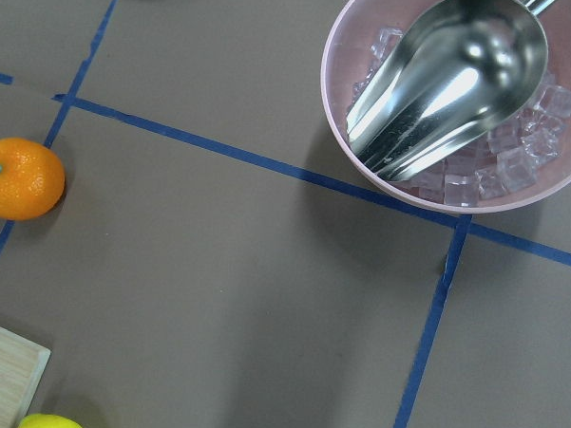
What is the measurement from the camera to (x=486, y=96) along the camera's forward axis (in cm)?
30.9

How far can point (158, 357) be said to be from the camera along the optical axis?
38.7cm

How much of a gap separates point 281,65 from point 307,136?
78mm

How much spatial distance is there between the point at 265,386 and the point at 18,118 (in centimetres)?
36.6

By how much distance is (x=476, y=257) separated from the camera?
36.7 centimetres

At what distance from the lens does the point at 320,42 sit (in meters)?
0.43

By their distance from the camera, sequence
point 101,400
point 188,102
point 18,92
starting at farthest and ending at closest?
point 18,92 → point 188,102 → point 101,400

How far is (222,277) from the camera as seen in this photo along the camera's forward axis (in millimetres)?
394

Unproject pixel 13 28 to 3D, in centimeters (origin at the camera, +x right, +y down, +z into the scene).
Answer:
(-29.5, -20.2, 48.0)

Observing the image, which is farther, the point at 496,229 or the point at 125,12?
the point at 125,12

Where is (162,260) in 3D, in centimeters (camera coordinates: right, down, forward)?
(-11.2, 4.3, 40.4)

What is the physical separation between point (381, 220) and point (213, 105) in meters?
0.20

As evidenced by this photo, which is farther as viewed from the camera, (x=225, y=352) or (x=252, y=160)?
(x=252, y=160)

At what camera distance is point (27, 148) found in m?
0.40

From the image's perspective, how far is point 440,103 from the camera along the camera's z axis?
320mm

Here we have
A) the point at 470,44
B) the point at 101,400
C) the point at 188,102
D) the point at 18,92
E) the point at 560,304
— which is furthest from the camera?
the point at 18,92

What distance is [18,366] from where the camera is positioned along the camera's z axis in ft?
1.29

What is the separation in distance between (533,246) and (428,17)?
0.665 ft

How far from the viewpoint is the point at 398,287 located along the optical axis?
371 mm

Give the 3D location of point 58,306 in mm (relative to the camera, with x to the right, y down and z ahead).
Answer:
(-211, 86, 409)

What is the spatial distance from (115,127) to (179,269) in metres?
0.16

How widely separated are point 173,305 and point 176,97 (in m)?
0.20

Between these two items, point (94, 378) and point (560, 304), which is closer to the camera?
point (560, 304)
